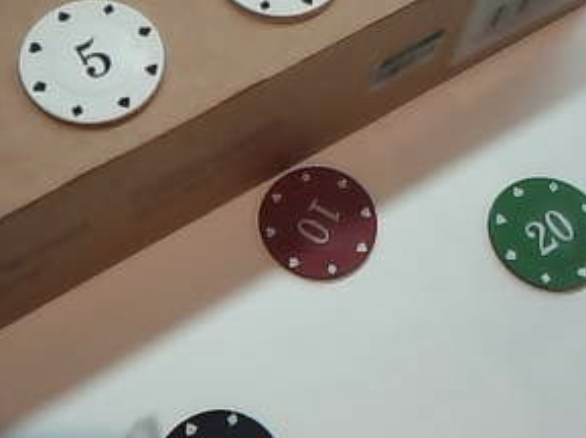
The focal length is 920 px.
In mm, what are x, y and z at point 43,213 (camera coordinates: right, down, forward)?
(-64, -1, 234)

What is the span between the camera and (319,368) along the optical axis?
0.28m

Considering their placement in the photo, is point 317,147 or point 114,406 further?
point 317,147

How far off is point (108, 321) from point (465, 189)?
0.12 meters

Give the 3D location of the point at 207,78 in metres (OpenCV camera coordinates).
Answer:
(-0.023, -0.038, 0.243)

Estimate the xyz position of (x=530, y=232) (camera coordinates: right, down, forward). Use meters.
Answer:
(0.077, 0.004, 0.308)

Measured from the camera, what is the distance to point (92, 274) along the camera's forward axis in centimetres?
28.7

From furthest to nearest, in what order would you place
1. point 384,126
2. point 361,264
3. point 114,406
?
point 384,126
point 361,264
point 114,406

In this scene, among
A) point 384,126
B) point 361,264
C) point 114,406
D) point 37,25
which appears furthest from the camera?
point 384,126

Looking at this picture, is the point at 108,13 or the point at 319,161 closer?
the point at 108,13

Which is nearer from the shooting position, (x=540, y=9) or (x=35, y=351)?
(x=35, y=351)

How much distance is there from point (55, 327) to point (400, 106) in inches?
5.39

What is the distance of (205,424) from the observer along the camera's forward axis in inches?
10.80

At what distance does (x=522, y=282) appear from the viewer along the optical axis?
302 millimetres

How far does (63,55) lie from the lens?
23.8 centimetres

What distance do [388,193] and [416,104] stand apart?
36mm

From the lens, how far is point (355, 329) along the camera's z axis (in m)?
0.29

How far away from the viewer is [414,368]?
28.8 cm

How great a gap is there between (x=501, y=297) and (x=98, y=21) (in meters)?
0.15

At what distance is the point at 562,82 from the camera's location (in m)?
0.33

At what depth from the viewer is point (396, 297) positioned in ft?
0.97

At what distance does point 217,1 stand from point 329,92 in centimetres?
4.5

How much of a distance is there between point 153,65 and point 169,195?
45 mm
